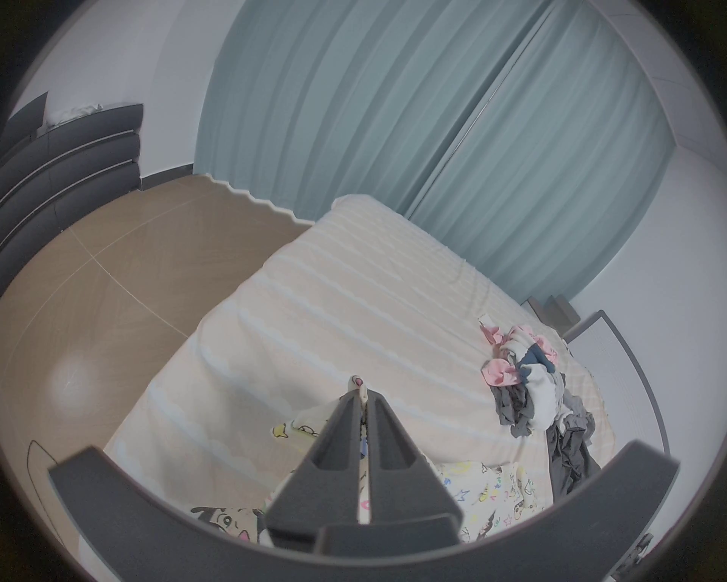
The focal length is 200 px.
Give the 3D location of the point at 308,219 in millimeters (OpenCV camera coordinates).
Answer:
(-387, -498, 1310)

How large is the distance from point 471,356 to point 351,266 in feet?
1.187

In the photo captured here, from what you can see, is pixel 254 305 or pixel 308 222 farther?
pixel 308 222

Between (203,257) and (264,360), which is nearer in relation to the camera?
(264,360)

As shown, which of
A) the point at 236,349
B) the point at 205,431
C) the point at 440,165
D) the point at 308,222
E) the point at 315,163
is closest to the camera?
the point at 205,431

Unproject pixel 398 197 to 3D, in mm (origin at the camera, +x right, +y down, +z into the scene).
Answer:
(215, -570, 1118)

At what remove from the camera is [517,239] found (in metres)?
1.122

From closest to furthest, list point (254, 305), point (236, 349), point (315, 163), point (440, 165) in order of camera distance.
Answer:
point (236, 349) < point (254, 305) < point (440, 165) < point (315, 163)

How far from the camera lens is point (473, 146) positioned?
84.0 centimetres

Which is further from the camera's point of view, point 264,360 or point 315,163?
point 315,163

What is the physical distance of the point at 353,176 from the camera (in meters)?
1.090

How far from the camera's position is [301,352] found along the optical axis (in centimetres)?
25.6

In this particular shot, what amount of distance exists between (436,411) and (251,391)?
0.903 ft

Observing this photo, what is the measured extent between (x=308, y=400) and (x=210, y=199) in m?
1.466

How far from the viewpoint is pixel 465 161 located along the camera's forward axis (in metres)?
0.907

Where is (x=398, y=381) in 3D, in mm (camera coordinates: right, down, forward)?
(55, 144, 294)

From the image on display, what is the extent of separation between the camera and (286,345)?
0.826 feet

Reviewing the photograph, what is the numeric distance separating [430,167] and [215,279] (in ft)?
4.028

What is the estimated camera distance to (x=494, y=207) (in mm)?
1032

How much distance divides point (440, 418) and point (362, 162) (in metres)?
1.230

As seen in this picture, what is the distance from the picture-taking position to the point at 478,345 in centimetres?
48.0

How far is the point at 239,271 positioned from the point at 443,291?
851 millimetres

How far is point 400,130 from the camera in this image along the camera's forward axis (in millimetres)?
880
